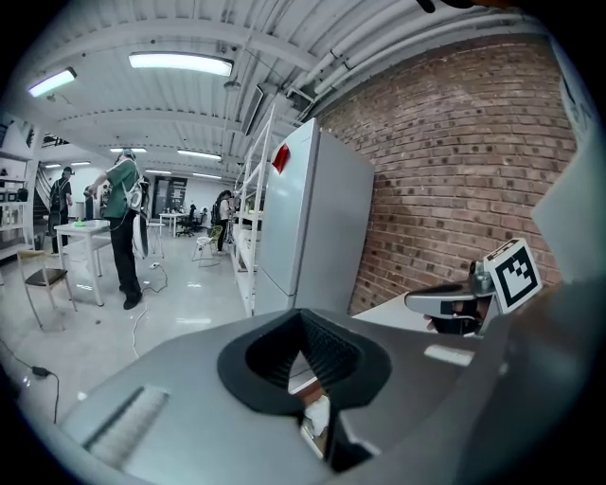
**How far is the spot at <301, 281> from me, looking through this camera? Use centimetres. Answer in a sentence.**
The spot at <301, 281> has a depth from the camera of 67.8 centimetres.

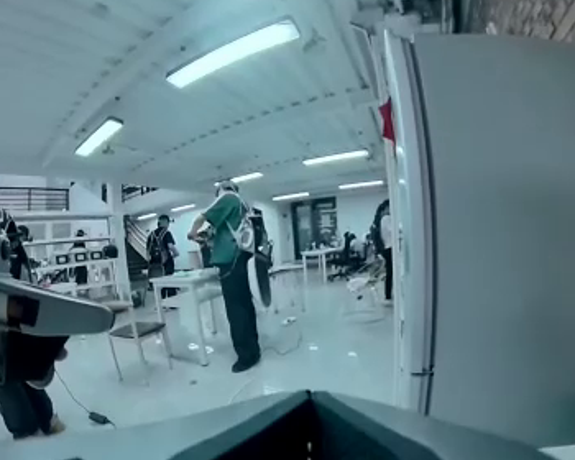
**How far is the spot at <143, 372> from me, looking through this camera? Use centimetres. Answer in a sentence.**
The spot at <143, 372> has a depth from the camera of 185.3 centimetres.

